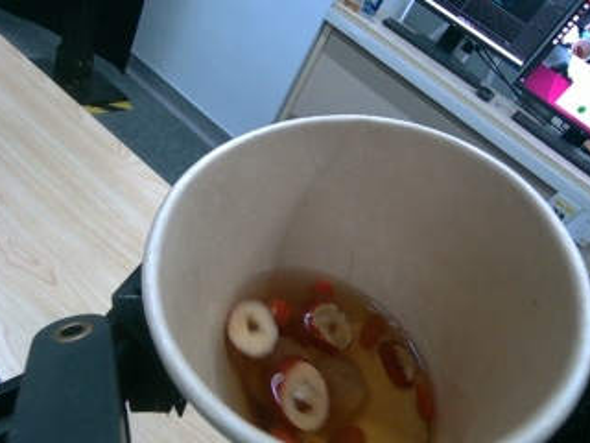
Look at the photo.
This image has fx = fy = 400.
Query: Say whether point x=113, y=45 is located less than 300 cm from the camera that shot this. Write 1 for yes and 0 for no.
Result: 1
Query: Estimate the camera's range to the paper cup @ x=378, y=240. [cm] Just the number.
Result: 11.4
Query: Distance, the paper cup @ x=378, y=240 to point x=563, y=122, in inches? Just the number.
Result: 65.6
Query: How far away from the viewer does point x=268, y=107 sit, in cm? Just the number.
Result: 156.9
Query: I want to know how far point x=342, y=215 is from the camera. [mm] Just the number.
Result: 112
